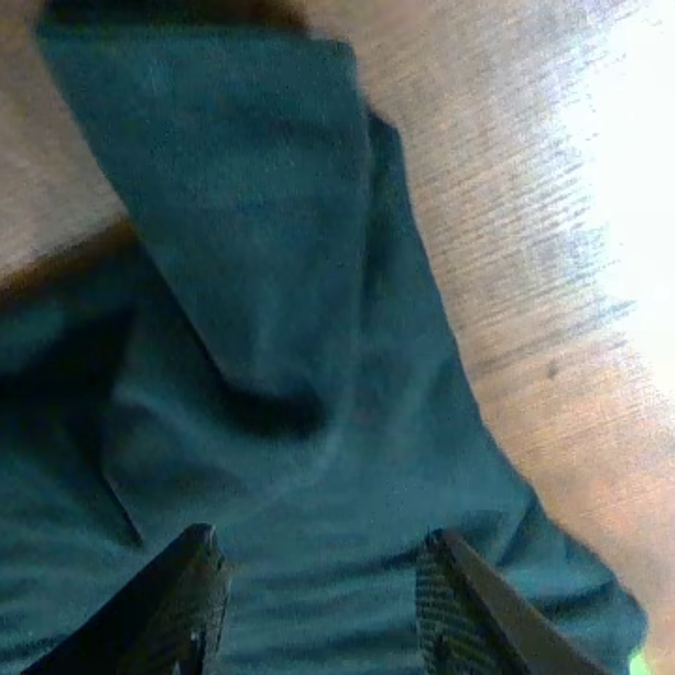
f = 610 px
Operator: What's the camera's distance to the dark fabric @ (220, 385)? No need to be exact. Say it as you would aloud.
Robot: One hundred fifty-three millimetres.
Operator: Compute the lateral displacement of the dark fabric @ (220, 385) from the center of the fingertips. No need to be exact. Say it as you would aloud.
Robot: Twenty-six millimetres left.
